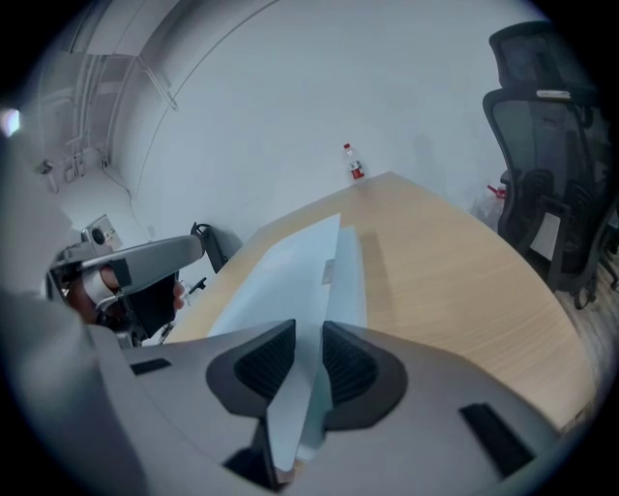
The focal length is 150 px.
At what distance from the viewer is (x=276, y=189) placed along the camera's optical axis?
0.912 metres

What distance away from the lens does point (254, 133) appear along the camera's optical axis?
0.730m

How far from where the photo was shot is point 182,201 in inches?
44.19

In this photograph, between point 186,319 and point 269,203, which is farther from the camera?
point 269,203

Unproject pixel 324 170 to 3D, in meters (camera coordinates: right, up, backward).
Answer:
(0.079, 0.452, -0.793)

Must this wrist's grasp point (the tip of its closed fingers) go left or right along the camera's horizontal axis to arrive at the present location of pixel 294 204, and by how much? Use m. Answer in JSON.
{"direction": "left", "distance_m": 0.103}

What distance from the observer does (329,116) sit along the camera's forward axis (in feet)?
2.035

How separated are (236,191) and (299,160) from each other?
1.737 ft

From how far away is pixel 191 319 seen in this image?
18.42 inches

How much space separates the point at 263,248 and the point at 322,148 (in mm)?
631

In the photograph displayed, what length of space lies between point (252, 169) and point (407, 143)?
3.095ft

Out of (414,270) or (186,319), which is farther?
(186,319)

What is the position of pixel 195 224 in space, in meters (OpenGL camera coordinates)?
(-1.017, 0.212, -1.085)

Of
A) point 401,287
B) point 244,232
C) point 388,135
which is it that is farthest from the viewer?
point 244,232

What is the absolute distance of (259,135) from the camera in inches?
28.87

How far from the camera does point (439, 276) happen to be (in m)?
0.166

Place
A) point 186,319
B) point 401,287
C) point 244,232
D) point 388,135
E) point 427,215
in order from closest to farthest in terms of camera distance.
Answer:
point 401,287, point 427,215, point 186,319, point 388,135, point 244,232

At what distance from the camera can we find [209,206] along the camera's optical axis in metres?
1.096

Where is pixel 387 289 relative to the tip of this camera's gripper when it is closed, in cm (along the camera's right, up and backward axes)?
(12.2, -0.8, -9.4)

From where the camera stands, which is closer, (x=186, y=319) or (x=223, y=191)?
(x=186, y=319)

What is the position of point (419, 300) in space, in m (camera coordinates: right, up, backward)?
(0.141, -0.069, -0.159)

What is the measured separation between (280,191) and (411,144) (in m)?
0.832

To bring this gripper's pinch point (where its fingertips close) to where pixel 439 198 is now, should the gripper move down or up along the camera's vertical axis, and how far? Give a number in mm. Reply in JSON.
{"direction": "up", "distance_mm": 187}

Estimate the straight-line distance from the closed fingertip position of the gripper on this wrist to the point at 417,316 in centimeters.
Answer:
14.5

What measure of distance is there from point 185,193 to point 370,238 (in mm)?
1584

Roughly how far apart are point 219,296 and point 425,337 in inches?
23.97

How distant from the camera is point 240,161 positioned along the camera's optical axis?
2.770ft
